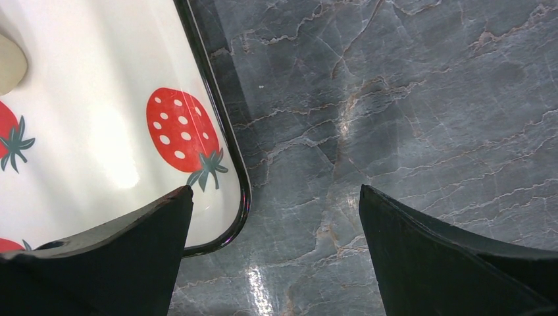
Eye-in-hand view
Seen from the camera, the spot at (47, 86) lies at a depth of 16.5 centimeters.
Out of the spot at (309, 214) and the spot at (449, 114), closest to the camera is the spot at (449, 114).
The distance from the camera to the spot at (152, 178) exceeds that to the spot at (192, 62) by 2.7 centimeters.
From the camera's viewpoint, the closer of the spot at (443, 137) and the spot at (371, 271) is the spot at (443, 137).
